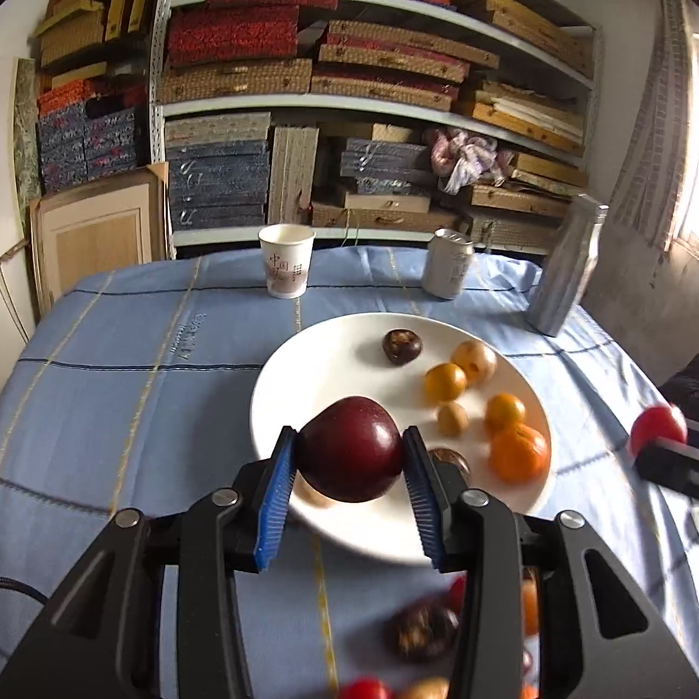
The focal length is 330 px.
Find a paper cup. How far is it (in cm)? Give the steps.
Position in the image: (286, 246)
Opposite edges: (263, 261), (310, 261)
Apparent span = 310 - 263 = 47 px
Actual span ≈ 5.8 cm
Distance = focal length * actual span / apparent span = 330 * 5.8 / 47 = 40.7 cm
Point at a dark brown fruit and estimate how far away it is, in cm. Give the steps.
Position in the image: (402, 345)
Opposite edges: (394, 329), (410, 361)
Apparent span = sqrt((410 - 394)^2 + (361 - 329)^2) = 36 px
Actual span ≈ 3.6 cm
Distance = focal length * actual span / apparent span = 330 * 3.6 / 36 = 33.0 cm
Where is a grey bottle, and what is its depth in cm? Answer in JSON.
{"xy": [567, 272], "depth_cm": 37.3}
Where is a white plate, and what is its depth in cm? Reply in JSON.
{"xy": [333, 360], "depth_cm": 32.2}
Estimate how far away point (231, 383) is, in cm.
30.3
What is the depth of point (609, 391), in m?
0.337
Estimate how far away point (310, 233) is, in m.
0.409
